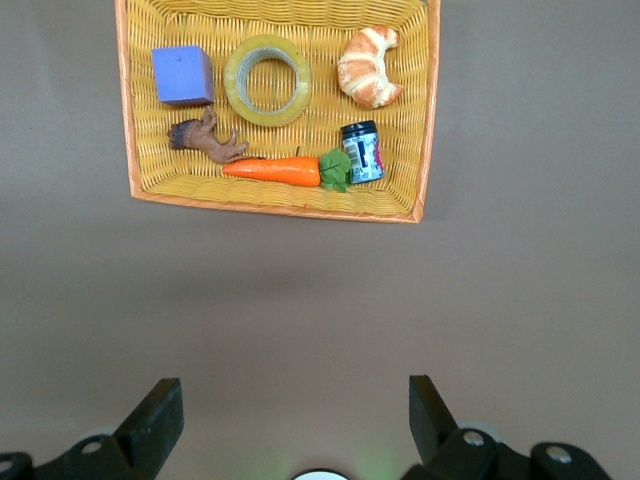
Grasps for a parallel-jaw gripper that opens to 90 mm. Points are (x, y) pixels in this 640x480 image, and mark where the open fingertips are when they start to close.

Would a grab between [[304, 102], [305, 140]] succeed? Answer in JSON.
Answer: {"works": false, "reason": "finger_hits_object"}

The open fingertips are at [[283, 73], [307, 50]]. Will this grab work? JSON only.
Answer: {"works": true}

